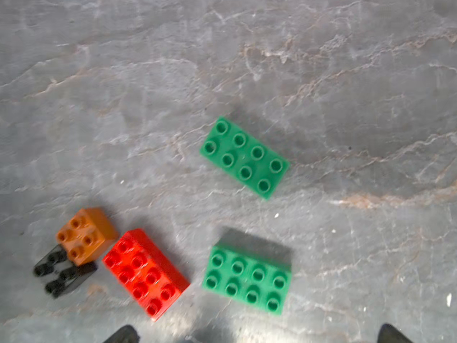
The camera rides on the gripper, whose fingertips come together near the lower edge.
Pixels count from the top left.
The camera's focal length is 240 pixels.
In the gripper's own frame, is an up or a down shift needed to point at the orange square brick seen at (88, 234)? Down.
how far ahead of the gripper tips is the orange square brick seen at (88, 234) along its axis 9.5 centimeters.
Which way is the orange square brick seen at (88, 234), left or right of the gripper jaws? Left.
